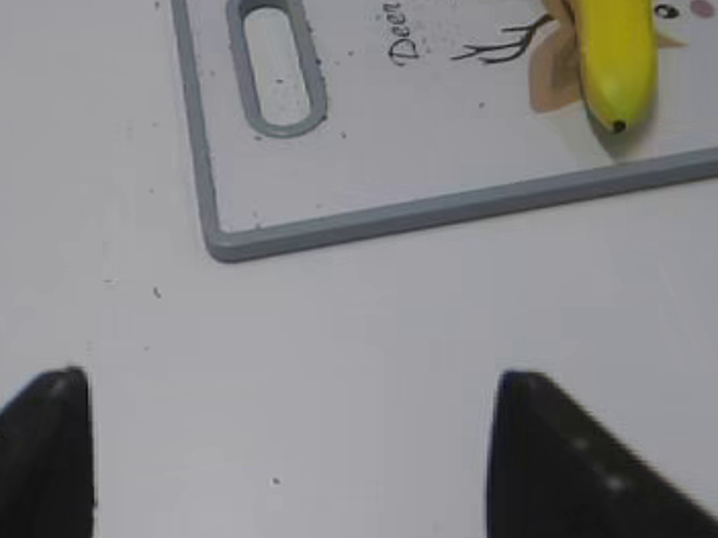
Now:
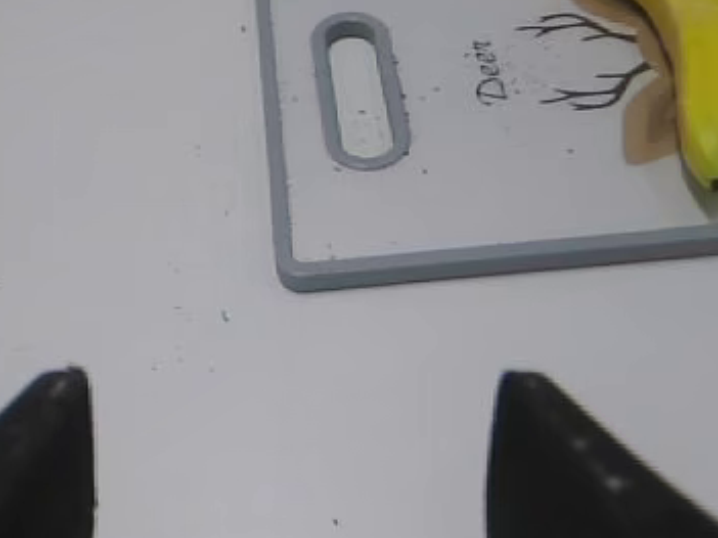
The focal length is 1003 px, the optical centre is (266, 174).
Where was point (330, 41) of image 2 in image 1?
[244, 13]
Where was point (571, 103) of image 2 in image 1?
[480, 58]
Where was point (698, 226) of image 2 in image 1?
[603, 167]
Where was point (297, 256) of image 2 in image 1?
[224, 227]
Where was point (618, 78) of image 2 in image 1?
[523, 31]
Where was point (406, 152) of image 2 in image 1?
[324, 117]
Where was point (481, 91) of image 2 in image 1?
[394, 52]
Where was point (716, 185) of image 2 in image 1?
[618, 126]
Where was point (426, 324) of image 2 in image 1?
[353, 282]
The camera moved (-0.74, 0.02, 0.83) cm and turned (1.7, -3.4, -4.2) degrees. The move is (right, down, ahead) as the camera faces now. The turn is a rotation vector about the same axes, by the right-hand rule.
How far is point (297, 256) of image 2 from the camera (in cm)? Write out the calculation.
Match in image 1: (224, 227)
Lens distortion: small
Corrected for the turn = (224, 227) rotated by (-1.7, 3.4, 4.2) degrees = (279, 256)
Parallax in x = 279 - 297 = -18 px
Pixels from centre = 279 - 266 = 13 px
Depth = (focal length * move right - pixels from centre * move ahead) / parallax = (1003 * (-0.74) - 13 * 0.83) / (-18) = (-742.22 - 10.79) / (-18) = -753.01 / (-18) = 41.8 cm
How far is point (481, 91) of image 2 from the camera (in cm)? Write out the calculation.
Match in image 1: (394, 52)
Lens distortion: small
Corrected for the turn = (394, 52) rotated by (-1.7, 3.4, 4.2) degrees = (462, 93)
Parallax in x = 462 - 481 = -19 px
Pixels from centre = 462 - 266 = 196 px
Depth = (focal length * move right - pixels from centre * move ahead) / parallax = (1003 * (-0.74) - 196 * 0.83) / (-19) = (-742.22 - 162.68) / (-19) = -904.9 / (-19) = 47.6 cm
